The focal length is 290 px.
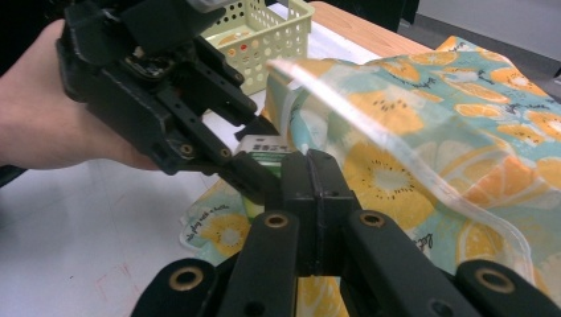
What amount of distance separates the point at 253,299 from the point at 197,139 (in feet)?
0.356

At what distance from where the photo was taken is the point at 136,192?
297mm

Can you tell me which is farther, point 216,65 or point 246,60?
point 246,60

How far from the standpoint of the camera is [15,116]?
158mm

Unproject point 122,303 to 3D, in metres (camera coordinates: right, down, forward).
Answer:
(-0.126, 0.116, 0.227)

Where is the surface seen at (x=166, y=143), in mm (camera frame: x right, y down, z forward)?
(-53, -7, 134)

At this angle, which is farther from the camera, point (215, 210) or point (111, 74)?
point (215, 210)

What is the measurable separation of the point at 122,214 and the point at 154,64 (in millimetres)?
197

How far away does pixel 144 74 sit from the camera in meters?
0.136

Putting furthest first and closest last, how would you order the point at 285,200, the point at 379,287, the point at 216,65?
the point at 216,65, the point at 285,200, the point at 379,287

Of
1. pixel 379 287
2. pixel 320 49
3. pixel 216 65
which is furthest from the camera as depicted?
pixel 320 49

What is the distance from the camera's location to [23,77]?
0.158m

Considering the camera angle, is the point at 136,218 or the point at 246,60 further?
the point at 246,60

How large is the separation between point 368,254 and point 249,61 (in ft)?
1.050

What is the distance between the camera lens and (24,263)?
10.14 inches

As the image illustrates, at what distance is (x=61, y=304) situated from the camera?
0.231m

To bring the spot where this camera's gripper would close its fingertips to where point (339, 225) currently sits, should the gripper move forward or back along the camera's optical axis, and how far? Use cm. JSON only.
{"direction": "back", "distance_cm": 3.2}

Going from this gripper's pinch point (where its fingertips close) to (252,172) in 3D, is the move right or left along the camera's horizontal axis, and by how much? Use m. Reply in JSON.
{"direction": "left", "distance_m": 0.024}

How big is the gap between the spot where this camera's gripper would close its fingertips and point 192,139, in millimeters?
65

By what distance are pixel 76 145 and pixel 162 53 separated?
78 mm

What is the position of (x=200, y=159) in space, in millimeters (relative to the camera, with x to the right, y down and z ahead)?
(-41, 1, 149)

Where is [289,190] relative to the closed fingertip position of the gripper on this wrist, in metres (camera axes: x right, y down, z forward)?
(-0.006, 0.003, -0.027)

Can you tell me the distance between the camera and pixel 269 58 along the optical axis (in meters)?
0.357

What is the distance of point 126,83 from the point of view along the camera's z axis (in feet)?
0.425

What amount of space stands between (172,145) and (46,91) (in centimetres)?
8.7

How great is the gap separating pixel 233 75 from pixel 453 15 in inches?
67.95

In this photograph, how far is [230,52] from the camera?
325mm
